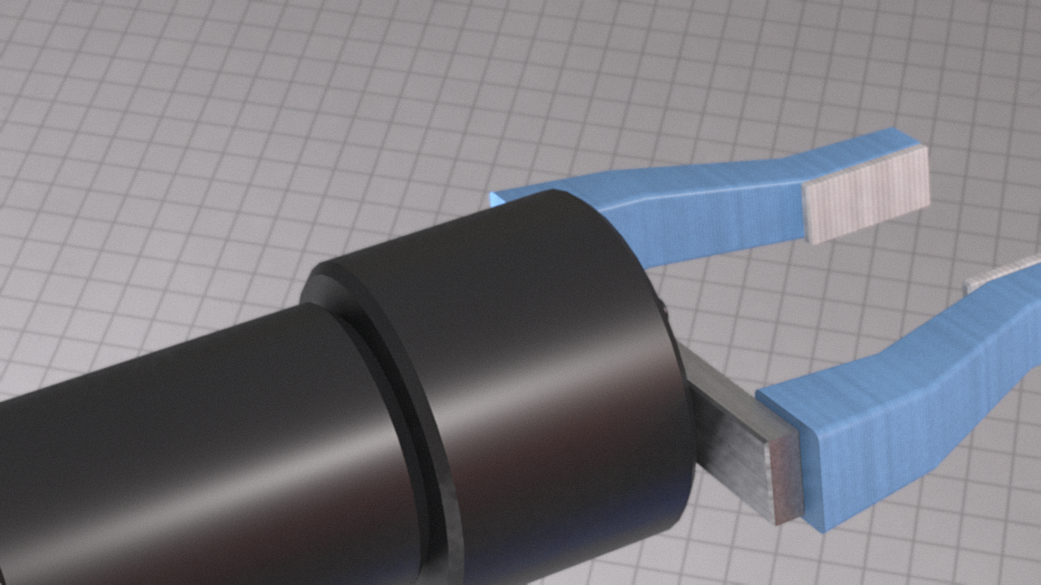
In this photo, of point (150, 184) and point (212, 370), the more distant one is point (150, 184).
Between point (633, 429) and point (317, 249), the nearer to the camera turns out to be point (633, 429).
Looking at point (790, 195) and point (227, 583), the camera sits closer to point (227, 583).
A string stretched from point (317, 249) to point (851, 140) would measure fifty-one centimetres.
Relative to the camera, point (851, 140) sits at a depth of forty-seven centimetres.
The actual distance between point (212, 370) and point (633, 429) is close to six centimetres.
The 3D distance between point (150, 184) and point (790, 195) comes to fifty-seven centimetres.
